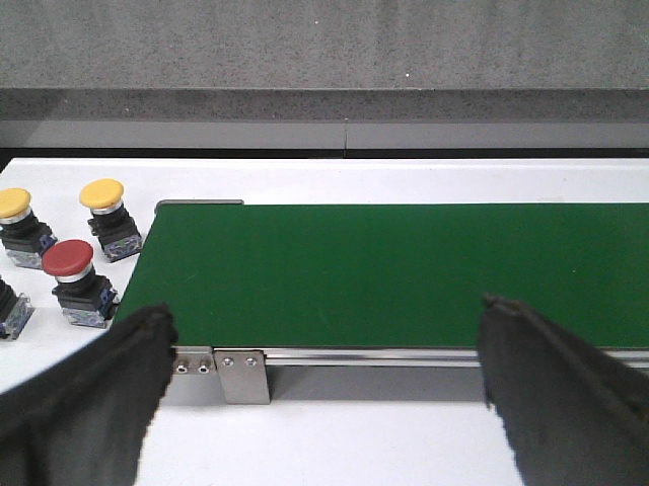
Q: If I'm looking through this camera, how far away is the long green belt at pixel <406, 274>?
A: 0.385 m
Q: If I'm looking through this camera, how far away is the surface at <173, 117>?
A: 0.582 m
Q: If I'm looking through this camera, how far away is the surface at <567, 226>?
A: 0.423 m
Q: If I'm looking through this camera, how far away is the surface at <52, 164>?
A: 0.611 m
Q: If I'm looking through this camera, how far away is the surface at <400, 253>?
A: 0.402 m
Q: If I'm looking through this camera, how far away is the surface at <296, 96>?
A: 0.556 m
